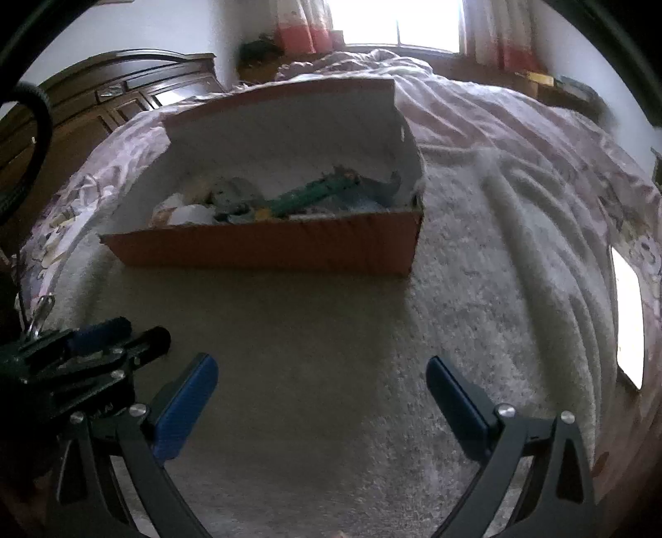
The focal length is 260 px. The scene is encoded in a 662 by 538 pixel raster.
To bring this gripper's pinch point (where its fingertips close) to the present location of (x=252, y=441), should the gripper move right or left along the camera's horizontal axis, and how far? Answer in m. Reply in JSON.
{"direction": "left", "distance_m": 0.038}

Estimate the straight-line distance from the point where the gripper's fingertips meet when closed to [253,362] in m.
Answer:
0.043

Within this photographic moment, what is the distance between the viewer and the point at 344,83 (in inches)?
7.20

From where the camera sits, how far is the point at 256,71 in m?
1.652

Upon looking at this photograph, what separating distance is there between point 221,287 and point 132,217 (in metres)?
0.160

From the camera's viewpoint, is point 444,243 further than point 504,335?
Yes

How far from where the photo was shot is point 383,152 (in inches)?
9.55

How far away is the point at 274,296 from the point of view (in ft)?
0.540

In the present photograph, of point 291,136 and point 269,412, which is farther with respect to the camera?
point 291,136

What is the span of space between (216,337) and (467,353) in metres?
0.155

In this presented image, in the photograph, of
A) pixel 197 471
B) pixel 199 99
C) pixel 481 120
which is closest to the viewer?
pixel 197 471

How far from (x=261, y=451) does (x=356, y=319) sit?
0.307 ft

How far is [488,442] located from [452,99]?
52.2cm

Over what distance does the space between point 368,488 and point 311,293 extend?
120 mm

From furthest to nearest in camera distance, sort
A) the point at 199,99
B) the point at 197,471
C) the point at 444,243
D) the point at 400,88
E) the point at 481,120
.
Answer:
the point at 199,99 → the point at 400,88 → the point at 481,120 → the point at 444,243 → the point at 197,471

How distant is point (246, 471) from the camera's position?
0.344 feet

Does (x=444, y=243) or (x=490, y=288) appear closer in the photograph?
(x=490, y=288)

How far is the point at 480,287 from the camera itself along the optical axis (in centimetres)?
14.6

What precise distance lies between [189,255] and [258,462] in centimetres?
14.8

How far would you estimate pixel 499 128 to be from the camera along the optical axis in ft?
0.873

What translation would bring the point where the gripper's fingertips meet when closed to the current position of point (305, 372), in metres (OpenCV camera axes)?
(-0.009, 0.013, 0.005)

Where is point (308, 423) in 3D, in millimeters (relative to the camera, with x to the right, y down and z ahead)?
(-6, 73, 118)

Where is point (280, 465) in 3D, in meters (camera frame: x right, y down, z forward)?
(-0.021, 0.095, 0.106)

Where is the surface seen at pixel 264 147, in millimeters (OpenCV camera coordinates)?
(-65, -156, 258)

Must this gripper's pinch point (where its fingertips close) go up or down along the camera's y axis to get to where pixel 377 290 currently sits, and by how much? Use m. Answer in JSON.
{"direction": "up", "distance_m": 0.032}

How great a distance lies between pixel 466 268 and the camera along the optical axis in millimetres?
156

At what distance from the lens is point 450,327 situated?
0.135 meters
